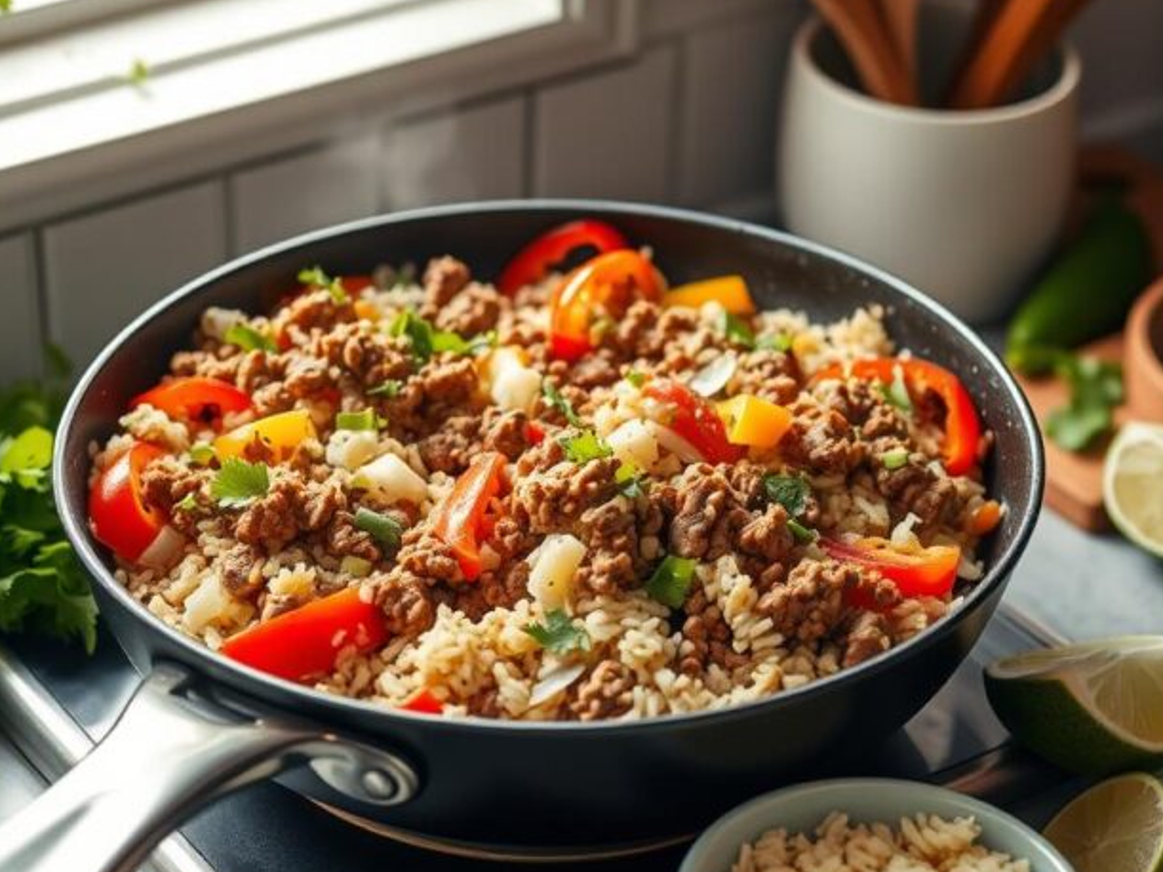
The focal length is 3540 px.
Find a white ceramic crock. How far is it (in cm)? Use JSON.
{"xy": [931, 168], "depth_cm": 121.1}
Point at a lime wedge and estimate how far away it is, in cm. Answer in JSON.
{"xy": [1104, 701], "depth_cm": 102.6}
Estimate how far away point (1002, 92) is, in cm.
123.6
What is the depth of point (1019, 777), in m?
1.034
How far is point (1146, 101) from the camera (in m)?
1.417
